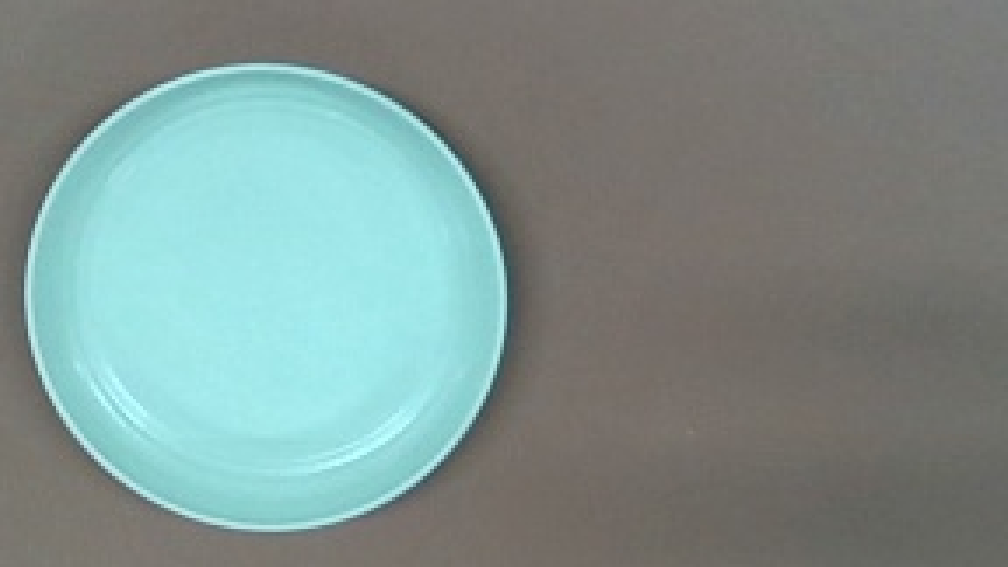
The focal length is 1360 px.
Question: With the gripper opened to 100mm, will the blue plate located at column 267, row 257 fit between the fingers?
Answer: no

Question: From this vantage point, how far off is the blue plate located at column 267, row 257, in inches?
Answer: approximately 22.6in

